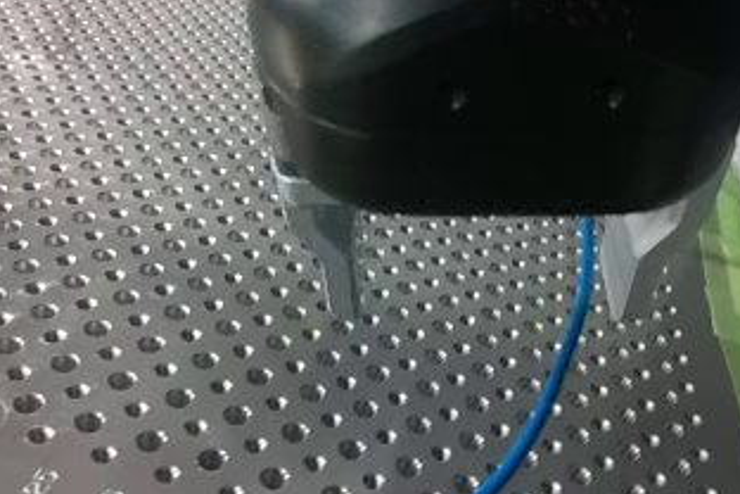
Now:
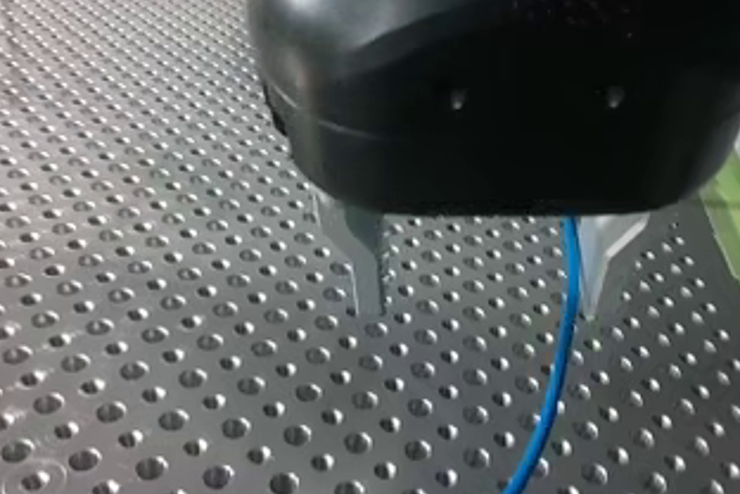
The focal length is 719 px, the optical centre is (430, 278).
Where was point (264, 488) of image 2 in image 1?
[192, 459]
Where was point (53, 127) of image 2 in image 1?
[80, 87]
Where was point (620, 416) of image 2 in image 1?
[562, 451]
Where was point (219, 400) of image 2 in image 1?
[170, 368]
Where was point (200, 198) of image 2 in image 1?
[203, 175]
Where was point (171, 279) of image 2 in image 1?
[156, 247]
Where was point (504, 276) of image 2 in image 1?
[481, 296]
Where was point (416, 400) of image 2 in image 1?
[362, 401]
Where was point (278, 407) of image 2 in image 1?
[226, 385]
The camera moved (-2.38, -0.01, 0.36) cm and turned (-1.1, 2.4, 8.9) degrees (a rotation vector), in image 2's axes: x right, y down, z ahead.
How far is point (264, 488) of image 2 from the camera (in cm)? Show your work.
Match in image 1: (192, 459)
Lens distortion: small
Corrected for the turn = (192, 459) rotated by (1.1, -2.4, -8.9) degrees = (190, 484)
Shift in x = 190 - 264 = -74 px
Pixels from centre = 190 - 430 = -240 px
Depth = (focal length * move right - pixels from centre * move ahead) / shift = (719 * (-2.38) - (-240) * 0.36) / (-74) = (-1711.22 - (-86.4)) / (-74) = -1624.82 / (-74) = 22.0 cm
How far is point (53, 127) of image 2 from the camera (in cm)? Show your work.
Match in image 1: (80, 87)
Lens distortion: small
Corrected for the turn = (80, 87) rotated by (1.1, -2.4, -8.9) degrees = (13, 128)
Shift in x = 13 - 53 = -40 px
Pixels from centre = 13 - 430 = -417 px
Depth = (focal length * move right - pixels from centre * move ahead) / shift = (719 * (-2.38) - (-417) * 0.36) / (-40) = (-1711.22 - (-150.12)) / (-40) = -1561.1 / (-40) = 39.0 cm
